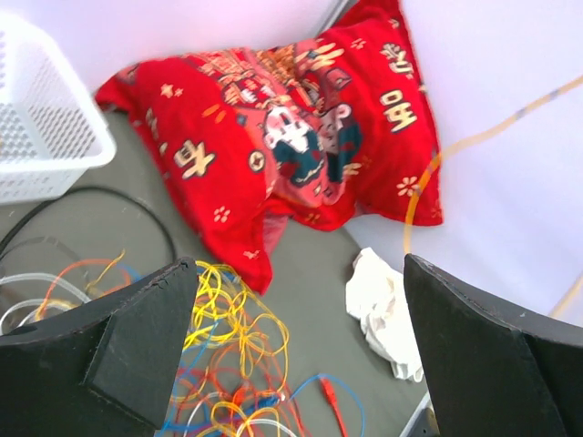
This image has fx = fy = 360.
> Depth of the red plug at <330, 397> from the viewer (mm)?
roughly 502 mm
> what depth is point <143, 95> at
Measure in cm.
roughly 59.6 cm
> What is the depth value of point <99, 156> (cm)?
roughly 41.3 cm
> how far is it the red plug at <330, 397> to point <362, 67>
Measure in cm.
roughly 57.4 cm
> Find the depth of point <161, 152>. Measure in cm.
roughly 58.3 cm
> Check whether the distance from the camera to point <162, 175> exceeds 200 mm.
yes
